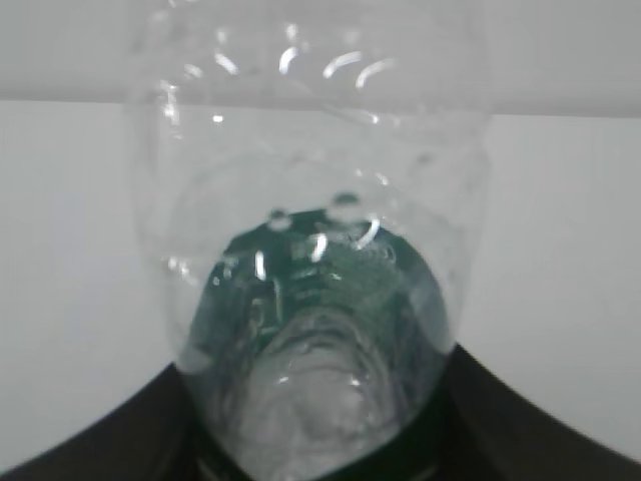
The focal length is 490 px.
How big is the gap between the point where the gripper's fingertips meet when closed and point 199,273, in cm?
11.9

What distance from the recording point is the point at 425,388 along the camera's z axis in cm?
9.1

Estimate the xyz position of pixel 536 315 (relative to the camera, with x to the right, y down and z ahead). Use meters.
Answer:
(0.083, 0.036, 0.191)

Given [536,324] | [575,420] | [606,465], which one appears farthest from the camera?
[536,324]

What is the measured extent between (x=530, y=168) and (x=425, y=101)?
0.347 feet

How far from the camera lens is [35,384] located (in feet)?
0.590

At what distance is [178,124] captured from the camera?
35.7 cm

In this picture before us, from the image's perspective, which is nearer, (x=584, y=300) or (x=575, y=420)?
(x=575, y=420)

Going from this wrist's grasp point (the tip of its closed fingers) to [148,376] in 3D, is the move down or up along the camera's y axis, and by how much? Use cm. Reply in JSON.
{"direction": "down", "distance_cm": 3.0}

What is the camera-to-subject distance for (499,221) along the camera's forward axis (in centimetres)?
24.2

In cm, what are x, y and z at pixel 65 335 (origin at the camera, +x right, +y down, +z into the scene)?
(-10.3, 4.5, 19.9)

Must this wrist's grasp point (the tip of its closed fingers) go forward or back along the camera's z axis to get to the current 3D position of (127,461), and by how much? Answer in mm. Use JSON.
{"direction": "back", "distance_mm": 59}

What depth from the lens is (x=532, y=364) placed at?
0.173m

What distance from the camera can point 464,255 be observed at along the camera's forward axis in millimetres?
225

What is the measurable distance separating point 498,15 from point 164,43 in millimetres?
238

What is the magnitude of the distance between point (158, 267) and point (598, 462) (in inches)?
8.03

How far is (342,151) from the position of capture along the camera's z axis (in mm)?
328

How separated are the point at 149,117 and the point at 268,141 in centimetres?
10.1

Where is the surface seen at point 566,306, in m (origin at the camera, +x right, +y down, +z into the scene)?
(0.095, 0.033, 0.194)

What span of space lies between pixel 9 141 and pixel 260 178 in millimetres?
190

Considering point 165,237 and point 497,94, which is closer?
point 165,237

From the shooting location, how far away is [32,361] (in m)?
0.188

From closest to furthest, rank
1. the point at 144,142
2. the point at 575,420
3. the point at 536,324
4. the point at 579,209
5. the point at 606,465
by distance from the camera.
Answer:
the point at 606,465, the point at 575,420, the point at 536,324, the point at 579,209, the point at 144,142

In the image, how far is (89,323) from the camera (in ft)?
0.666

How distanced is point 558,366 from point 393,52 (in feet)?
0.804

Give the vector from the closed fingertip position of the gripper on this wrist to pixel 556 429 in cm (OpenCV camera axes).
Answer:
(3.4, 0.4, -5.2)

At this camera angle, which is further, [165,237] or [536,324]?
[165,237]
